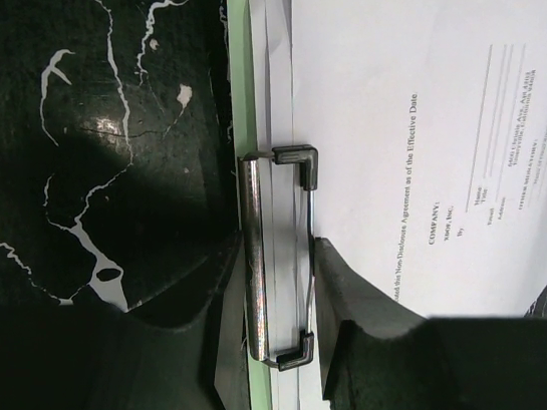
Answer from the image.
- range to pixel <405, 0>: 154 mm.
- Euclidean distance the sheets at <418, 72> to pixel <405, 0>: 30 mm.
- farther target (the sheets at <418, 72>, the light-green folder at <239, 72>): The sheets.
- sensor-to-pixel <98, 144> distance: 123 mm.
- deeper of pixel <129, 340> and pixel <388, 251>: Pixel <388, 251>.
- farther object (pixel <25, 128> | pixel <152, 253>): Pixel <152, 253>.
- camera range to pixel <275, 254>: 150 mm.
